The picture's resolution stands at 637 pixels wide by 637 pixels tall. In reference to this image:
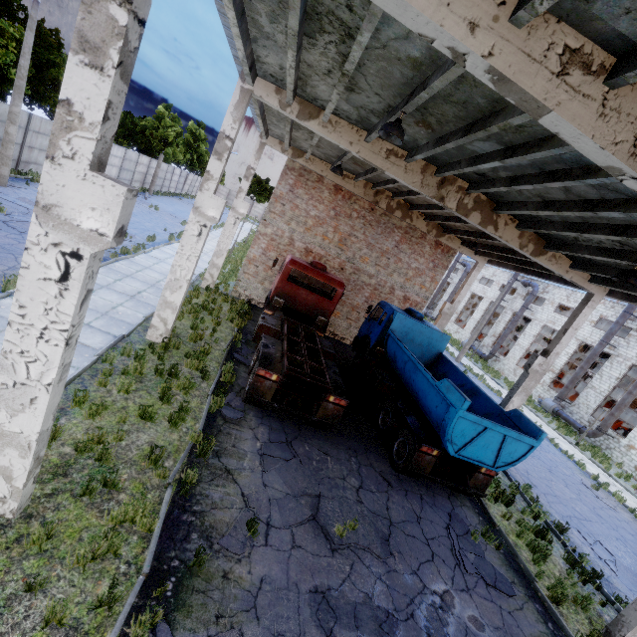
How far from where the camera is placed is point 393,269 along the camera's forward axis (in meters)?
18.1

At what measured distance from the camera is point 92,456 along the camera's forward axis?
578 centimetres

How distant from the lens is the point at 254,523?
19.2 ft

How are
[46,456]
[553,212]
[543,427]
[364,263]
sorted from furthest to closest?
[543,427], [364,263], [553,212], [46,456]

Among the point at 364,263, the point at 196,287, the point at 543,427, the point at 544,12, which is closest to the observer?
the point at 544,12

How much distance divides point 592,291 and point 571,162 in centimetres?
728

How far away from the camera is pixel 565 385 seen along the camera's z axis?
1086 inches

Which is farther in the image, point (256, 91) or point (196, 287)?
point (196, 287)

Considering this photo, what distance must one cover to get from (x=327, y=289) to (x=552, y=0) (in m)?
15.4

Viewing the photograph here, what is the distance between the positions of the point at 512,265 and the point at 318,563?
15.7 m

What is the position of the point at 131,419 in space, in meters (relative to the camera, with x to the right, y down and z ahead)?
(-4.05, 2.19, 6.92)

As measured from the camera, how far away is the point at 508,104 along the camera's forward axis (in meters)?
4.97

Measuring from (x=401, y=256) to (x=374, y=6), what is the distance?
14775mm

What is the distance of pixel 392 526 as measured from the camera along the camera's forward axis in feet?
25.0

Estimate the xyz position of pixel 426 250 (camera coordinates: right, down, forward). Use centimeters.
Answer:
(608, -384, 1792)

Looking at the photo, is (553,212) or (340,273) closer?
(553,212)

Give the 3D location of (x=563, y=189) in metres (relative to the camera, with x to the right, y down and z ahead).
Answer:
(5.40, -2.84, 7.01)

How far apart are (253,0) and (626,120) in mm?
5502

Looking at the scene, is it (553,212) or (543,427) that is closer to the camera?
(553,212)

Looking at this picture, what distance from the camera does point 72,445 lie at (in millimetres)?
5789

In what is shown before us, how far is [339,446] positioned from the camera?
9.53 m

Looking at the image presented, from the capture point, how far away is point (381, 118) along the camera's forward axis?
752 cm

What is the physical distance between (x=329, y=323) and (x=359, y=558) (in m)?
13.2
